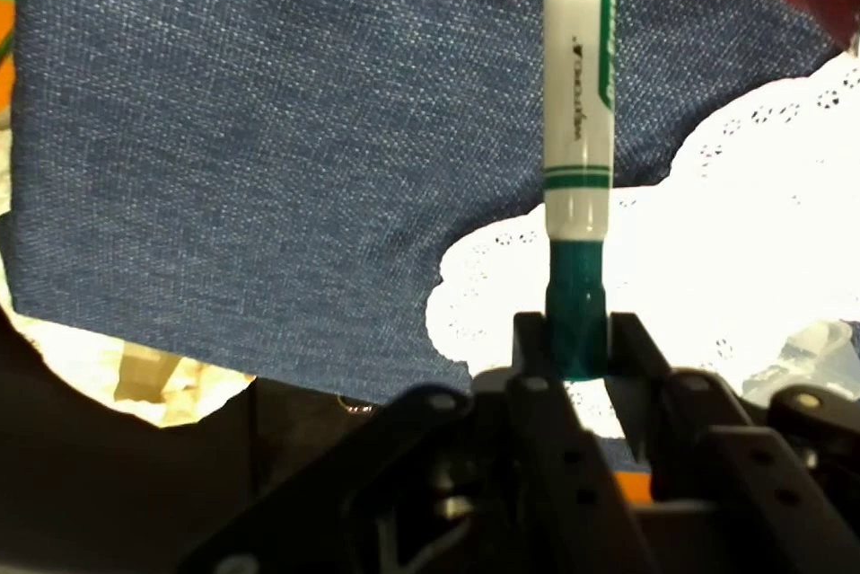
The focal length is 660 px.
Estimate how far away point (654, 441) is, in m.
0.134
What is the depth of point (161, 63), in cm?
33.7
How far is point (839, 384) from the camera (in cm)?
47.8
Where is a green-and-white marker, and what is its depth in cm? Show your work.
Location: (577, 92)
Opposite edges: (542, 169), (612, 169)
Apparent size = 612 - 542 = 70 px
True size: about 1.7 cm
Distance from the camera = focal length * true size / apparent size = 660 * 1.7 / 70 = 16.0 cm
